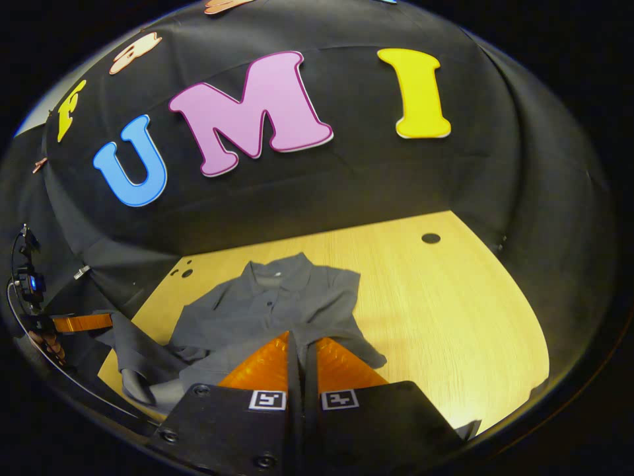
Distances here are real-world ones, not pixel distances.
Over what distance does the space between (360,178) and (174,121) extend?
1.694 ft

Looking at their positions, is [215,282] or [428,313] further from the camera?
[215,282]

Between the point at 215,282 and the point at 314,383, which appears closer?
the point at 314,383

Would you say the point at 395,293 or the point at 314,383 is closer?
the point at 314,383

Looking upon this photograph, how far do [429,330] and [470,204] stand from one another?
49.7 cm

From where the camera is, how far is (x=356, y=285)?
444 millimetres

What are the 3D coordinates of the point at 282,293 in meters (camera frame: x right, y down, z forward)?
(-0.083, 0.155, 0.502)

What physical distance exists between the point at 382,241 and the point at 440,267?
197mm

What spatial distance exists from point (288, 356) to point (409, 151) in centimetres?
55.7

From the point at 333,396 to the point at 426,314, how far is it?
14.59 inches

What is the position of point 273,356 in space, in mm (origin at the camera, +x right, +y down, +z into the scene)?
(-24, 79, 104)

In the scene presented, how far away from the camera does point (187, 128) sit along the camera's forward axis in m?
0.38

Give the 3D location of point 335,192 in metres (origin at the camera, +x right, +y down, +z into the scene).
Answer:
(0.052, -0.143, 0.570)

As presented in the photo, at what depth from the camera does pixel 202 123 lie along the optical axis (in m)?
0.37

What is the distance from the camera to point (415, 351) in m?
0.29

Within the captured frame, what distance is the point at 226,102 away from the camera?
0.35 meters

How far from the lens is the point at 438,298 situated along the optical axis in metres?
0.38

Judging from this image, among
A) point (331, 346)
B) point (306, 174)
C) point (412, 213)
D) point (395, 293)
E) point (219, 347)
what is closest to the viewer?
point (331, 346)

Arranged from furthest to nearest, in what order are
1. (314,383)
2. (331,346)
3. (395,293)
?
1. (395,293)
2. (331,346)
3. (314,383)

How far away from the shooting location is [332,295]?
41.7 centimetres

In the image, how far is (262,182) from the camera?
53.1 cm

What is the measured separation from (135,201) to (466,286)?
0.96 m

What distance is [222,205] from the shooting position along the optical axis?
1.875 feet
